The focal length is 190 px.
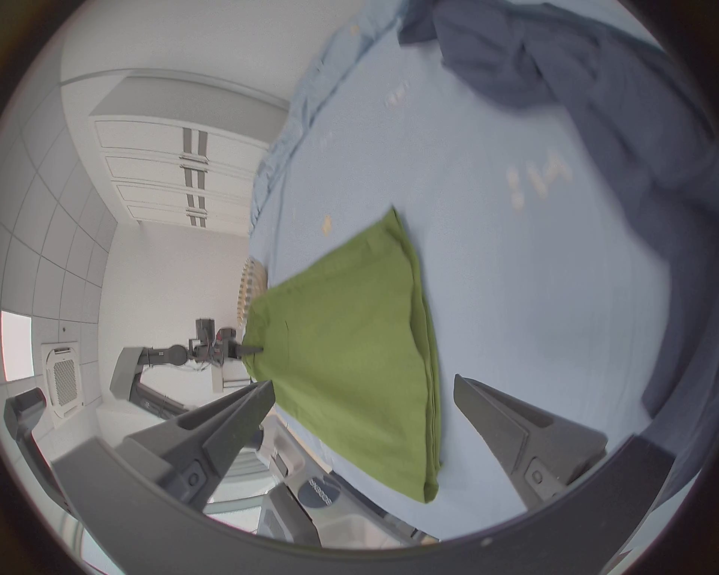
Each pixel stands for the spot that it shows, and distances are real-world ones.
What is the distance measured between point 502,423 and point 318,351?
0.27 meters

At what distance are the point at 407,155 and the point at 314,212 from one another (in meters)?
0.24

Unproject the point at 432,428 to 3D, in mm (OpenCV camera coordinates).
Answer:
(64, 121, 140)

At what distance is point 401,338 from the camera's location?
0.18 metres

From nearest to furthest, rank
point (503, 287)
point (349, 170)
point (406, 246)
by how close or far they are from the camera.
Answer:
1. point (503, 287)
2. point (406, 246)
3. point (349, 170)

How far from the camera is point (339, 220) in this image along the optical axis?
301 mm

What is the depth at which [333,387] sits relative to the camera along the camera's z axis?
24.0cm

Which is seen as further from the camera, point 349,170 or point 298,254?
point 298,254

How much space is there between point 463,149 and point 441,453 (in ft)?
0.90

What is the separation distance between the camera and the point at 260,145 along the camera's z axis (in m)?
1.09

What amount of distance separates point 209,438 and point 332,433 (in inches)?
10.12

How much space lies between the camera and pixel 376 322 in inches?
8.11

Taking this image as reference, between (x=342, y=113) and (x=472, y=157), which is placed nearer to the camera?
(x=472, y=157)

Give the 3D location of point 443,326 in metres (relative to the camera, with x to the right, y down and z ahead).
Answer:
(0.071, 0.032, 0.153)

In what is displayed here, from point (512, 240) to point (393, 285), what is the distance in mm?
114

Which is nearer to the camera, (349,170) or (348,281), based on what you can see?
(348,281)

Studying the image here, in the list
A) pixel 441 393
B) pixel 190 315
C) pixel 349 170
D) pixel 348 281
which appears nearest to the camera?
pixel 441 393

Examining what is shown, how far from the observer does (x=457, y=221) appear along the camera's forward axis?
0.15 meters

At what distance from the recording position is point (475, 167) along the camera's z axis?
5.28 inches

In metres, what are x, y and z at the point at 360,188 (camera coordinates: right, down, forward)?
(0.002, -0.146, 0.264)

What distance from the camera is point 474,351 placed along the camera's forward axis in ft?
0.43

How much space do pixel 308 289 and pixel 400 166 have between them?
23.8 cm

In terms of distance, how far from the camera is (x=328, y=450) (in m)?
0.27
